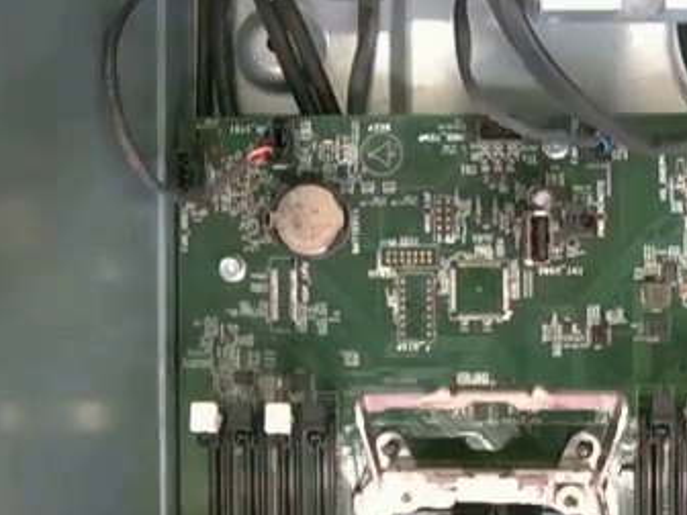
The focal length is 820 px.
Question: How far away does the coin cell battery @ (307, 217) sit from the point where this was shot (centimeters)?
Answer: 23.3 centimeters

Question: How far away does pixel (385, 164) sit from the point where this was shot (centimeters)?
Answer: 23.5 centimeters

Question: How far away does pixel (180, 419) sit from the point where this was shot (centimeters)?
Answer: 24.7 centimeters

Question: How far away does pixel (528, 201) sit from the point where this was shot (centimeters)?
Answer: 22.9 centimeters

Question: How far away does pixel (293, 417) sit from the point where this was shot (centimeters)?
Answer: 23.1 centimeters

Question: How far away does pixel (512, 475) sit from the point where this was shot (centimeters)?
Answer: 22.5 centimeters

